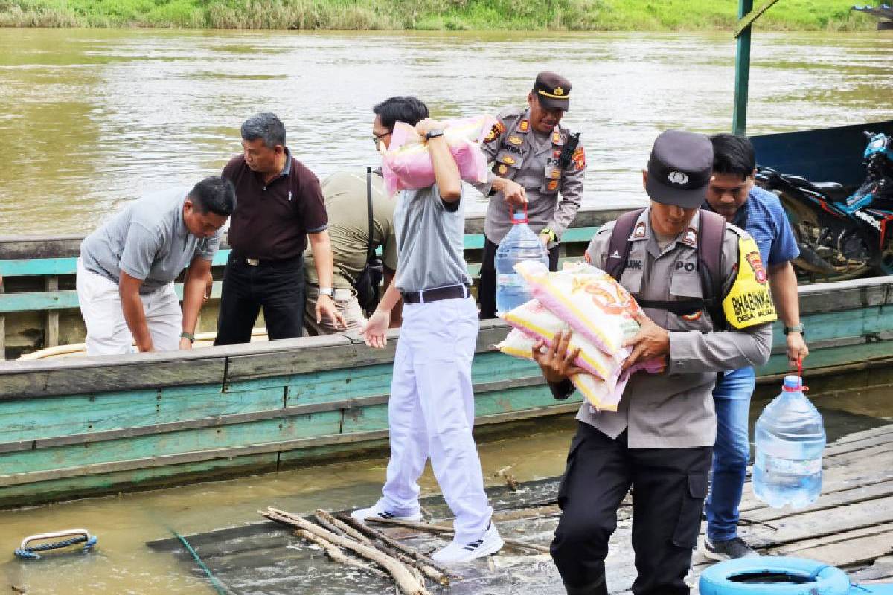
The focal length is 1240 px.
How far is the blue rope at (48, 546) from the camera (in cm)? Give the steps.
Opposite edges: (14, 550), (97, 539)
Actual span ≈ 34.2 cm
Span in pixels = sqrt((97 - 14)^2 + (550 - 539)^2) = 84 px
Distance = focal length * actual span / span in pixels = 1240 * 34.2 / 84 = 504.9 cm
